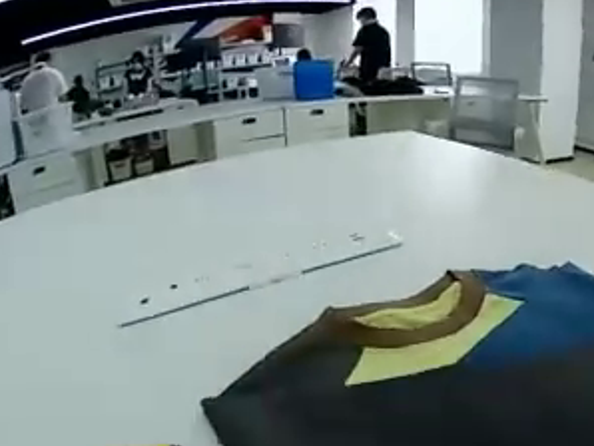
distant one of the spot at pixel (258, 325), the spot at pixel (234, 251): spot at pixel (234, 251)
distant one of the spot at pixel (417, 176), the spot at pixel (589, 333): spot at pixel (417, 176)
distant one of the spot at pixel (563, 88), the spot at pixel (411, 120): spot at pixel (563, 88)
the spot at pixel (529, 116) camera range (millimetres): 3222
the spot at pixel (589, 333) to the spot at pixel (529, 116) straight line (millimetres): 3628
